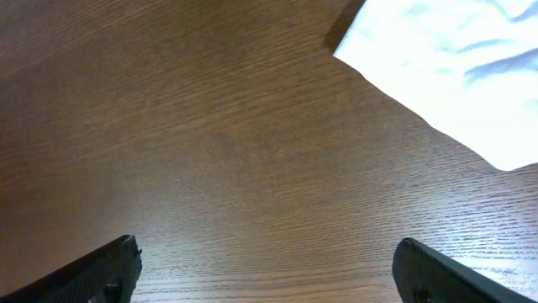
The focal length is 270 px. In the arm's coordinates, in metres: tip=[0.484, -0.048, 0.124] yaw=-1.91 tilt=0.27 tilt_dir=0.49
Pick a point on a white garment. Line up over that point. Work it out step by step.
White garment: pixel (445, 51)
Spot straight below the gripper: (300, 155)
Gap right in the image: about 0.091 m
Gap up in the image: about 0.077 m
Image right, in the arm's axes = (cos(yaw), sin(yaw)) = (cos(-1.91), sin(-1.91)) = (-0.333, -0.943)
Image up, in the arm's axes = (-sin(yaw), cos(yaw)) = (0.943, -0.333)
Move = gap right * image right + gap up * image up = 0.091 * (-0.333, -0.943) + 0.077 * (0.943, -0.333) = (0.042, -0.111) m
Target = tip + move = (0.484, -0.048) + (0.042, -0.111) = (0.526, -0.159) m
Length of the move = sqrt(0.042^2 + (-0.111)^2) = 0.119 m
Lined up before moving (within 0.02 m)? 0.119 >= 0.02, so no
